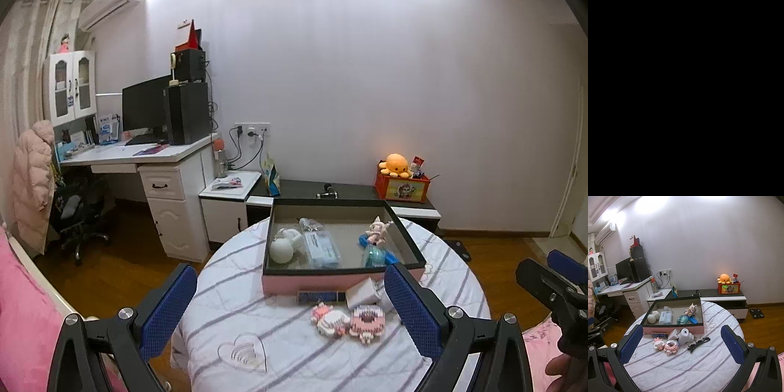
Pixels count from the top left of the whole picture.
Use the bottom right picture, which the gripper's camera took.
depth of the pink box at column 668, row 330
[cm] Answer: 35.4 cm.
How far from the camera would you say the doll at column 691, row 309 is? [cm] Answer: 45.1 cm.
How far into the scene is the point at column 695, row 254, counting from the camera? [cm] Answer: 132.7 cm.
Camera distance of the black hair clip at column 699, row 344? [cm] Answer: 30.2 cm.
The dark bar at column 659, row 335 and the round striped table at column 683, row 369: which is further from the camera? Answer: The dark bar.
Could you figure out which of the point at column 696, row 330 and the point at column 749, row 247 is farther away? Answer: The point at column 749, row 247.
